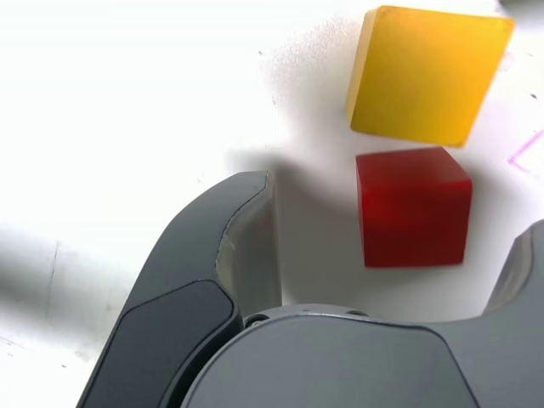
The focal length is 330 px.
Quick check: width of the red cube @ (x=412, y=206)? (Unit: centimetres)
The width across the red cube @ (x=412, y=206) works out to 4.0 centimetres.
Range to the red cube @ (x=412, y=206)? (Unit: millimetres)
The depth of the red cube @ (x=412, y=206) is 125 millimetres.
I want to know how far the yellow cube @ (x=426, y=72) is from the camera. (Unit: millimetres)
The estimated depth of the yellow cube @ (x=426, y=72) from the camera is 105 millimetres.
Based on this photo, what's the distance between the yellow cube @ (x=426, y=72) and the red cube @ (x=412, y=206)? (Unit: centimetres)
A string stretched from the yellow cube @ (x=426, y=72) to the red cube @ (x=412, y=206) would measure 4.8 centimetres.
